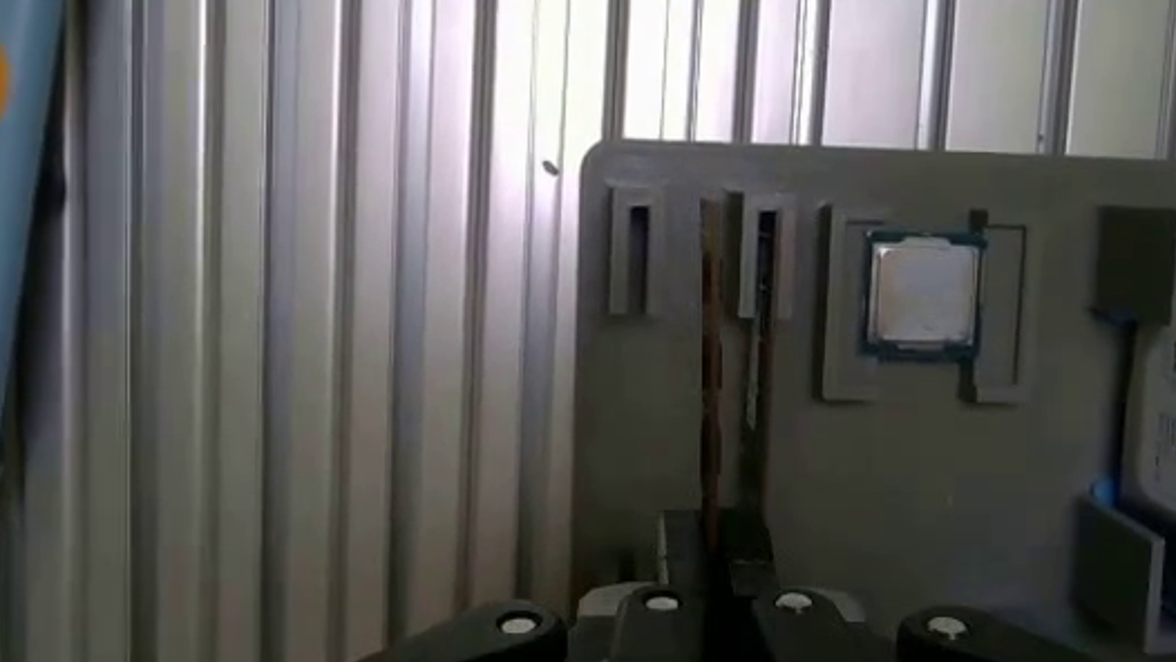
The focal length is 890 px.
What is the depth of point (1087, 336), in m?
0.273
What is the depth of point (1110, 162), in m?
0.270
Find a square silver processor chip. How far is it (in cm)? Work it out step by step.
Position in the image: (924, 291)
Opposite edges: (919, 352), (926, 236)
Span in pixels = √((926 − 919)² + (352 − 236)²) = 116 px
Actual span ≈ 3.4 cm
Depth = focal length × actual span / span in pixels = 890 × 3.4 / 116 = 26.1 cm
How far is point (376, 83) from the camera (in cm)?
26.3
